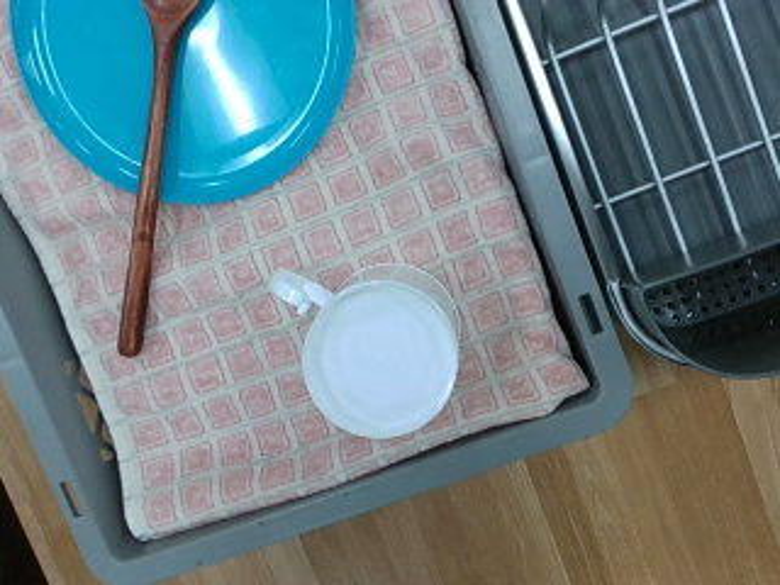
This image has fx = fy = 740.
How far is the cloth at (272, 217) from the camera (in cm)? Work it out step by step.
Real size ≈ 24.8 cm
Endpoints: (58, 295), (493, 137)
Apparent size = √((493 − 58)² + (295 − 137)²) = 463 px
Distance from the camera = focal length × real size / apparent size = 740 × 24.8 / 463 = 39.6 cm
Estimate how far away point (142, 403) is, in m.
0.407
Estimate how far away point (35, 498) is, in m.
0.504
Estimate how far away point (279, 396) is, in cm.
39.6
